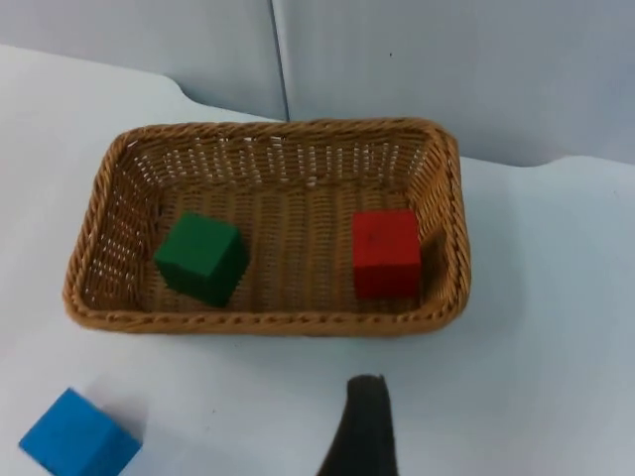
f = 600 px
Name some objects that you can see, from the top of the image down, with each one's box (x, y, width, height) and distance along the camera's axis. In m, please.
1. brown wicker basket: [64, 119, 406, 217]; 0.544 m
2. red cube: [352, 210, 69, 88]; 0.438 m
3. green cube: [154, 212, 95, 95]; 0.452 m
4. blue cube: [19, 389, 122, 87]; 0.401 m

